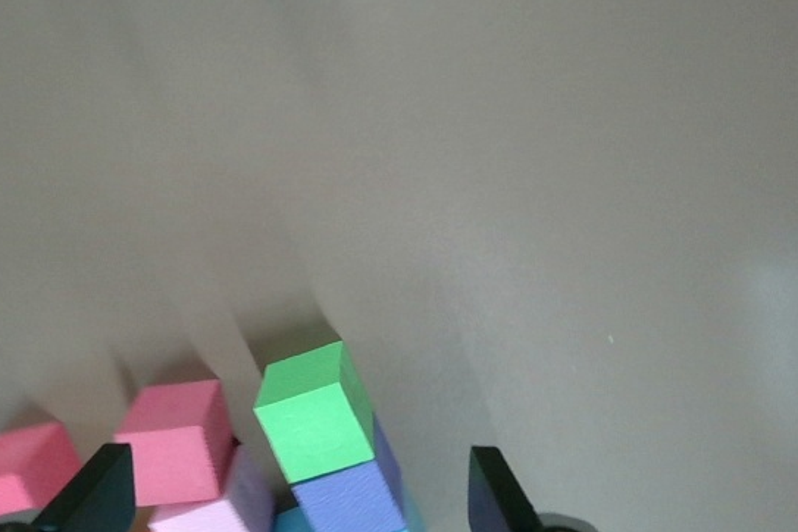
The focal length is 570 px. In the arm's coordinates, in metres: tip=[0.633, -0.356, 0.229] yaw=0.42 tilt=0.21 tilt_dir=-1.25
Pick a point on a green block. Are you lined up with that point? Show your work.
Green block: at (310, 415)
Spot straight below the gripper: (328, 253)
Offset right in the picture ≈ -0.011 m
Offset up in the picture ≈ -0.087 m
Picture right, in the arm's axes = (cos(yaw), sin(yaw)) = (cos(0.42), sin(0.42)) = (0.913, 0.408)
Picture up, in the arm's axes = (-sin(yaw), cos(yaw)) = (-0.408, 0.913)
Move = offset right × picture right + offset up × picture up = -0.011 × (0.913, 0.408) + (-0.087) × (-0.408, 0.913) = (0.025, -0.084) m
Target = tip + move = (0.633, -0.356) + (0.025, -0.084) = (0.658, -0.440) m
Distance to move = √(0.025² + (-0.084)²) = 0.088 m
Lined up (within 0.02 m)? 0.088 ≥ 0.02, so no
